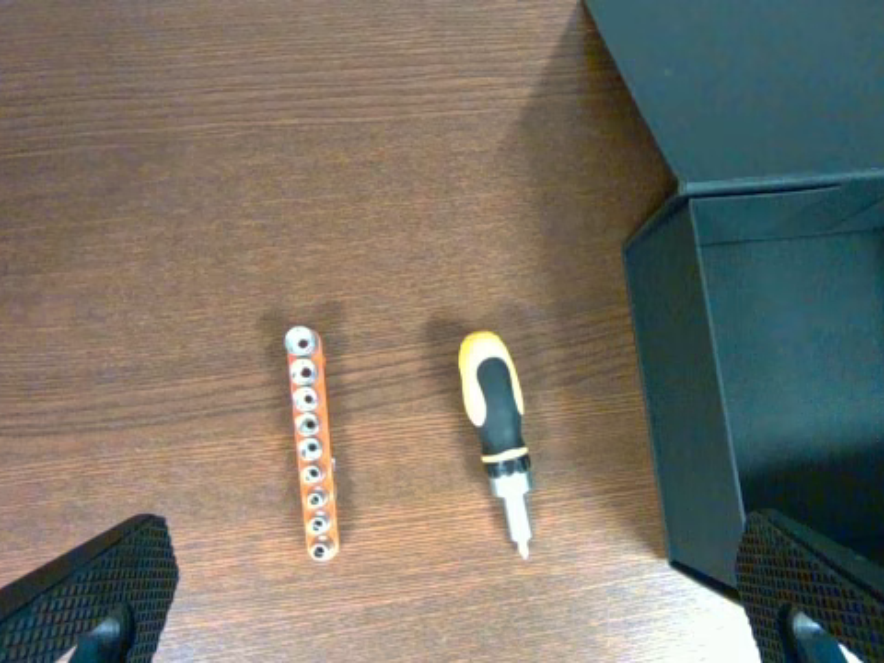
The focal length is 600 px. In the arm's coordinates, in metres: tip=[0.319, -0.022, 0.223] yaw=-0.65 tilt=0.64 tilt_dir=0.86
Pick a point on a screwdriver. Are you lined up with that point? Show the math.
Screwdriver: at (492, 398)
Going straight down, the gripper lands at: (438, 474)
Error right in the picture ≈ 0.026 m
Error up in the picture ≈ 0.039 m
Picture right, in the arm's axes = (cos(yaw), sin(yaw)) = (cos(-0.65), sin(-0.65)) = (0.796, -0.605)
Picture up, in the arm's axes = (-sin(yaw), cos(yaw)) = (0.605, 0.796)
Move = error right × picture right + error up × picture up = 0.026 × (0.796, -0.605) + 0.039 × (0.605, 0.796) = (0.044, 0.015) m
New position = tip + move = (0.319, -0.022) + (0.044, 0.015) = (0.363, -0.007) m
Length of the move = √(0.044² + 0.015²) = 0.046 m
Lined up (within 0.02 m)? 0.046 ≥ 0.02, so no
